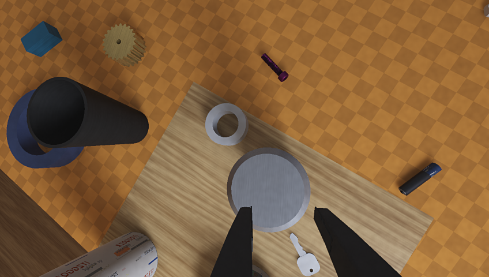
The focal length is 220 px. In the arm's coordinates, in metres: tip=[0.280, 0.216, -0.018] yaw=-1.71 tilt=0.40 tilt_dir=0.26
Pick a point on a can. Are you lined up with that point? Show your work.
Can: at (269, 188)
Where the gripper would land: (283, 196)
Gap right in the image ≈ -0.009 m
Gap up in the image ≈ 0.004 m
Image right, in the arm's axes = (cos(yaw), sin(yaw)) = (cos(-1.71), sin(-1.71)) = (-0.139, -0.990)
Image up, in the arm's axes = (-sin(yaw), cos(yaw)) = (0.990, -0.139)
Move = gap right · image right + gap up · image up = -0.009 · (-0.139, -0.990) + 0.004 · (0.990, -0.139) = (0.005, 0.008) m
Target = tip + move = (0.280, 0.216) + (0.005, 0.008) = (0.285, 0.224) m
Length of the move = √(0.005² + 0.008²) = 0.009 m
Lined up (within 0.02 m)? 0.009 < 0.02, so yes
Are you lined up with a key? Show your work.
Key: at (305, 258)
Where the gripper would land: (283, 196)
Gap right in the image ≈ 0.023 m
Gap up in the image ≈ -0.092 m
Image right, in the arm's axes = (cos(yaw), sin(yaw)) = (cos(-1.71), sin(-1.71)) = (-0.139, -0.990)
Image up, in the arm's axes = (-sin(yaw), cos(yaw)) = (0.990, -0.139)
Move = gap right · image right + gap up · image up = 0.023 · (-0.139, -0.990) + (-0.092) · (0.990, -0.139) = (-0.094, -0.010) m
Target = tip + move = (0.280, 0.216) + (-0.094, -0.010) = (0.186, 0.206) m
Length of the move = √((-0.094)² + (-0.010)²) = 0.095 m
Lined up (within 0.02 m)? 0.095 ≥ 0.02, so no
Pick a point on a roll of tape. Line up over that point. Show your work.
Roll of tape: at (215, 119)
Where the gripper would land: (283, 196)
Gap right in the image ≈ -0.082 m
Gap up in the image ≈ 0.069 m
Image right, in the arm's axes = (cos(yaw), sin(yaw)) = (cos(-1.71), sin(-1.71)) = (-0.139, -0.990)
Image up, in the arm's axes = (-sin(yaw), cos(yaw)) = (0.990, -0.139)
Move = gap right · image right + gap up · image up = -0.082 · (-0.139, -0.990) + 0.069 · (0.990, -0.139) = (0.080, 0.072) m
Target = tip + move = (0.280, 0.216) + (0.080, 0.072) = (0.360, 0.288) m
Length of the move = √(0.080² + 0.072²) = 0.108 m
Lined up to begin with (within 0.02 m)? 0.108 ≥ 0.02, so no
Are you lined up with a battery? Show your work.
Battery: at (420, 179)
Where the gripper would land: (283, 196)
Gap right in the image ≈ 0.140 m
Gap up in the image ≈ 0.000 m
Image right, in the arm's axes = (cos(yaw), sin(yaw)) = (cos(-1.71), sin(-1.71)) = (-0.139, -0.990)
Image up, in the arm's axes = (-sin(yaw), cos(yaw)) = (0.990, -0.139)
Move = gap right · image right + gap up · image up = 0.140 · (-0.139, -0.990) + 0.000 · (0.990, -0.139) = (-0.019, -0.139) m
Target = tip + move = (0.280, 0.216) + (-0.019, -0.139) = (0.261, 0.077) m
Length of the move = √((-0.019)² + (-0.139)²) = 0.140 m
Lined up (within 0.02 m)? 0.140 ≥ 0.02, so no
